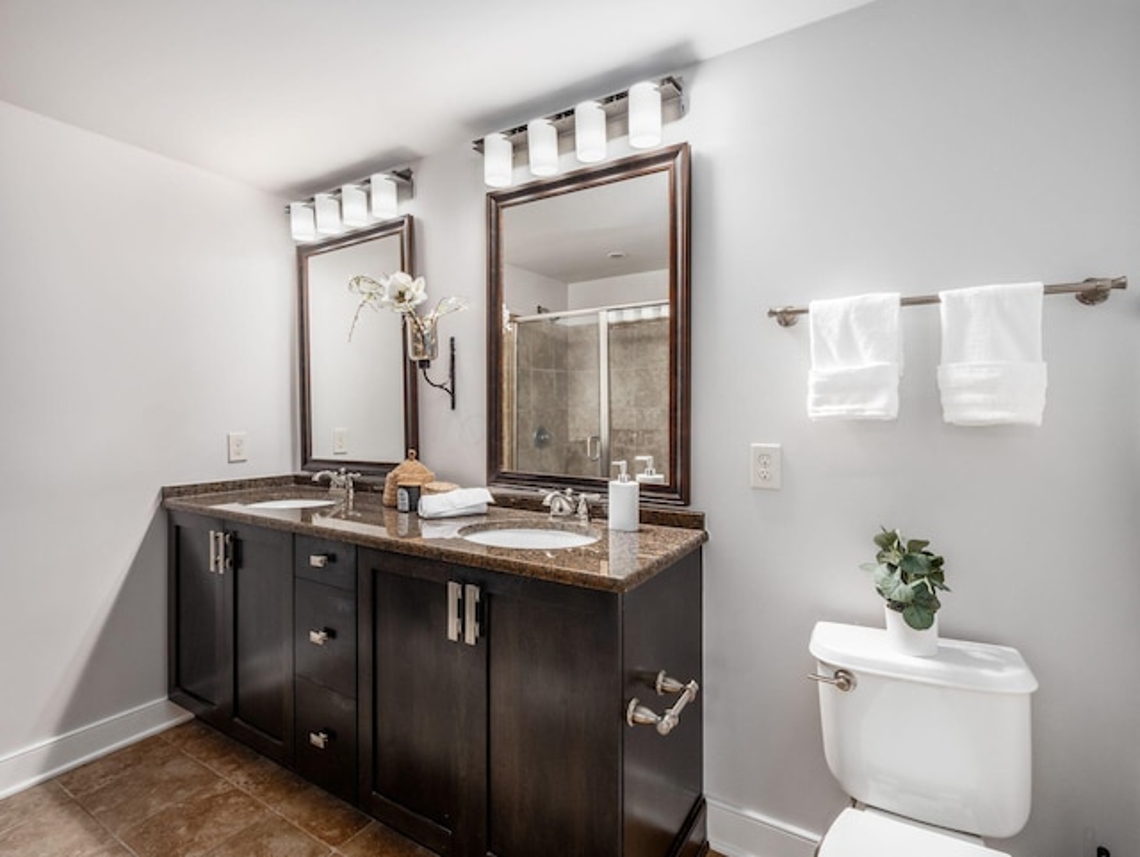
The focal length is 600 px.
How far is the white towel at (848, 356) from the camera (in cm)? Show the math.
Edge pixels: (856, 295), (856, 420)
Actual size ≈ 28.5 cm
Apparent size = 420 - 295 = 125 px
Distance from the camera = focal length · actual size / apparent size = 600 · 28.5 / 125 = 136.8 cm
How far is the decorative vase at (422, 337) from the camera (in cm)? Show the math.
Edge pixels: (422, 317), (422, 363)
Actual size ≈ 16.6 cm
Apparent size = 363 - 317 = 46 px
Distance from the camera = focal length · actual size / apparent size = 600 · 16.6 / 46 = 216.5 cm
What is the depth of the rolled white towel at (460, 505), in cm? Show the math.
Edge pixels: (418, 507), (493, 499)
Actual size ≈ 23.7 cm
Apparent size = √((493 - 418)² + (507 - 499)²) = 75 px
Distance from the camera = focal length · actual size / apparent size = 600 · 23.7 / 75 = 189.6 cm
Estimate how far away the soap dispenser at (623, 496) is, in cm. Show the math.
Edge pixels: (624, 460), (623, 532)
Actual size ≈ 19.8 cm
Apparent size = √((624 - 623)² + (532 - 460)²) = 72 px
Distance from the camera = focal length · actual size / apparent size = 600 · 19.8 / 72 = 165.0 cm
